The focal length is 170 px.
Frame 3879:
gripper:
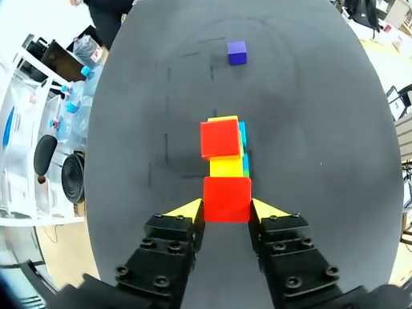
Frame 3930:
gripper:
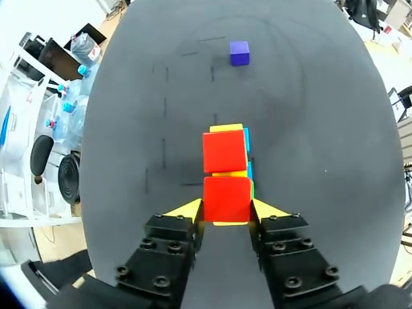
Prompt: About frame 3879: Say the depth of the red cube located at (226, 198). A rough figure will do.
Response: 105 mm.

